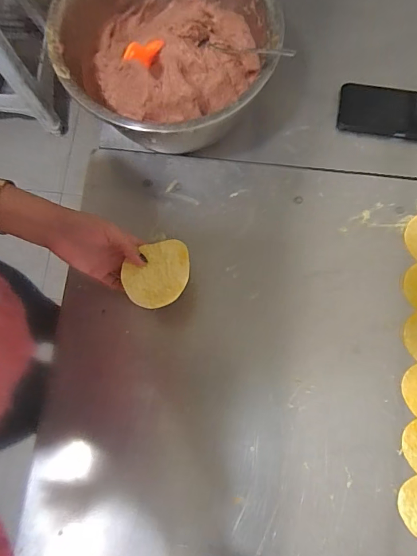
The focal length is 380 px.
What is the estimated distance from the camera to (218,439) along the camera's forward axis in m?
0.490

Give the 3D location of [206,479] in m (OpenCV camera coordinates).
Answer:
(-0.003, 0.259, 0.475)

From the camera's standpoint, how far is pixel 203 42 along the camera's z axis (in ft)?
1.716

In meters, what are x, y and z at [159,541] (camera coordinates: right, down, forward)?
(-0.061, 0.326, 0.456)

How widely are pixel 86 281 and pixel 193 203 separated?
18.8 centimetres

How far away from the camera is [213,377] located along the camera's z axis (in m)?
0.517

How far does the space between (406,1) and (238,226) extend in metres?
0.557

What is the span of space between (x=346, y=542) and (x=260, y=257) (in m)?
0.383

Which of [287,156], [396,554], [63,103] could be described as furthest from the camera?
[63,103]

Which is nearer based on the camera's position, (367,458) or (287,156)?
(367,458)

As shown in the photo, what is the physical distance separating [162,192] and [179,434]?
0.341 m

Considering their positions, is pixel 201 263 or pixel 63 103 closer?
pixel 201 263

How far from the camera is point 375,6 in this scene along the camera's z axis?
0.641m

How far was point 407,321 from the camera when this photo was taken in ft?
1.676

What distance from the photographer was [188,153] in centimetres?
58.7

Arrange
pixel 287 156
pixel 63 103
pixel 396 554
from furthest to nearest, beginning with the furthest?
pixel 63 103 > pixel 287 156 > pixel 396 554

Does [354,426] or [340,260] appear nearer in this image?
[354,426]

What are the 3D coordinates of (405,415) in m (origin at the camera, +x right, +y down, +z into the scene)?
(0.259, 0.181, 0.482)

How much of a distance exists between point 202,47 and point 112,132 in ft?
0.571

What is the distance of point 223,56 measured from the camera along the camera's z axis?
52.1cm

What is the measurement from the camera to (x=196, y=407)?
506mm

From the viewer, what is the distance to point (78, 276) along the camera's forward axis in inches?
21.65

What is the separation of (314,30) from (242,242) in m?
0.393
